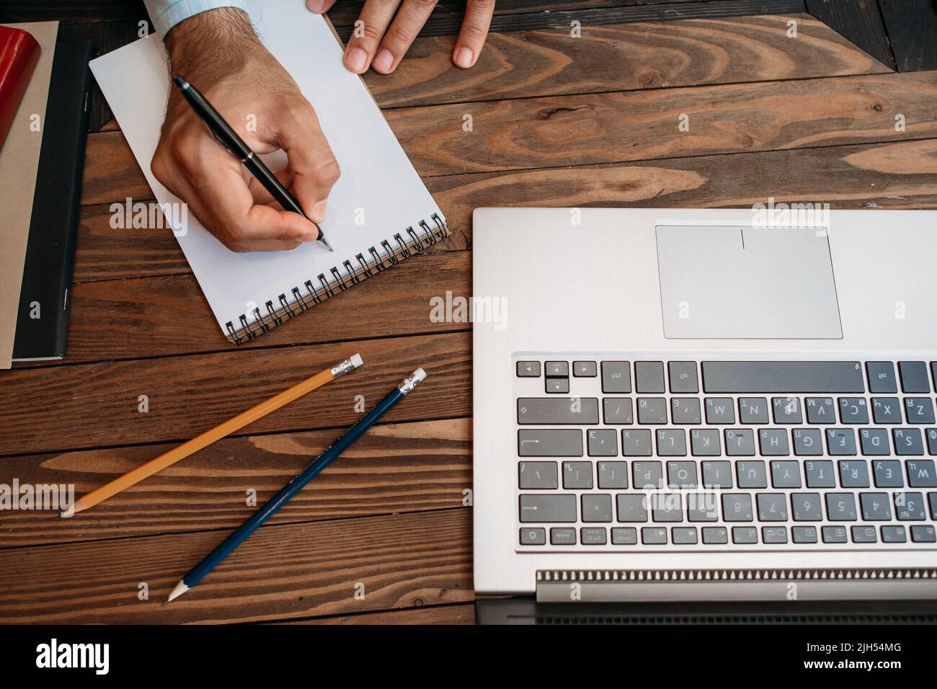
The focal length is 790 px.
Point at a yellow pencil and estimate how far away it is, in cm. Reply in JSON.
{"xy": [214, 436], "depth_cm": 44.6}
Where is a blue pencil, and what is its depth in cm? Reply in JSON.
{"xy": [294, 485], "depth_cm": 44.0}
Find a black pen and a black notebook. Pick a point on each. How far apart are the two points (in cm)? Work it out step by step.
Black pen: pixel (242, 151), depth ≈ 42.0 cm
Black notebook: pixel (55, 210), depth ≈ 48.0 cm
Difference in the image plane ≈ 13.3 cm
Depth difference = 48.0 − 42.0 = 6.0 cm
Straight-line distance = √(difference in the image plane² + depth difference²) = √(13.3² + 6.0²) = 14.6 cm
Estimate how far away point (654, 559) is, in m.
0.420
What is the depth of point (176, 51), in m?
0.483
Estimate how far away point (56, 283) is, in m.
0.468
